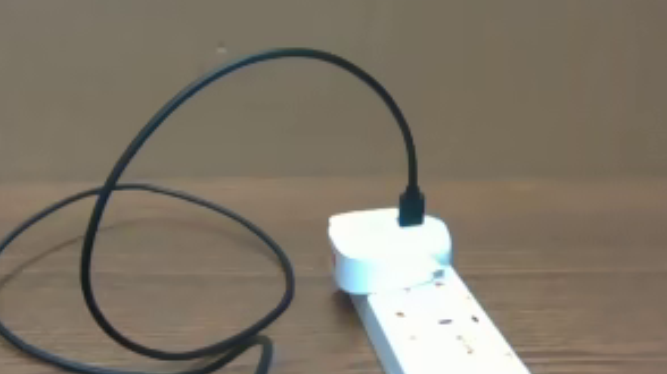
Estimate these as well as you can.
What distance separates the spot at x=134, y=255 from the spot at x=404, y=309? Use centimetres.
~20.1 centimetres
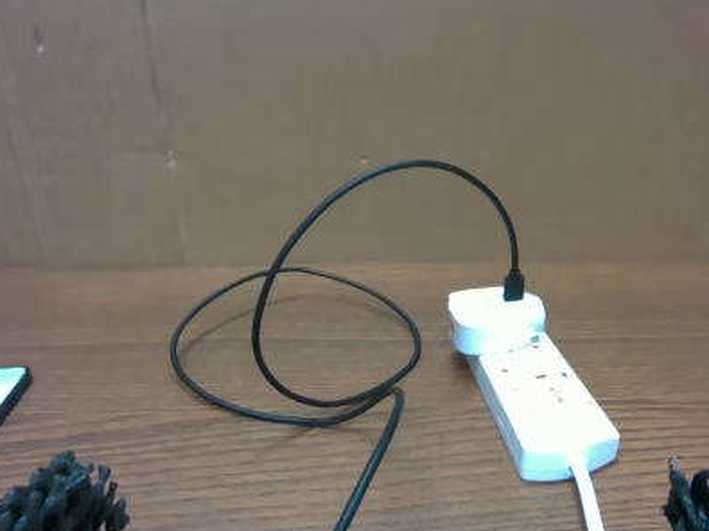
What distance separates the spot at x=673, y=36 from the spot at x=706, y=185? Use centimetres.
~16.1 centimetres
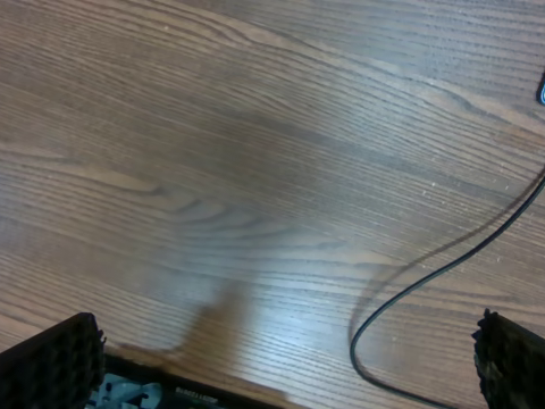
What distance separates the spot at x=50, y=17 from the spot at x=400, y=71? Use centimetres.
~30.8 centimetres
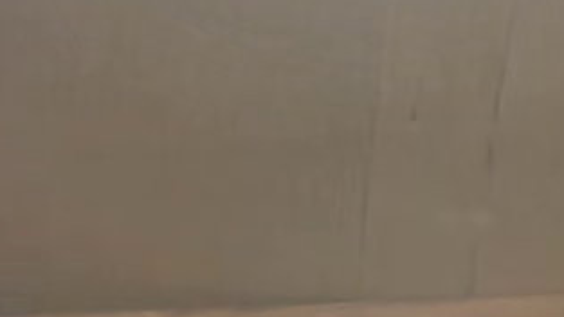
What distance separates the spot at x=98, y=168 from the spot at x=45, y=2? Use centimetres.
~16.2 centimetres
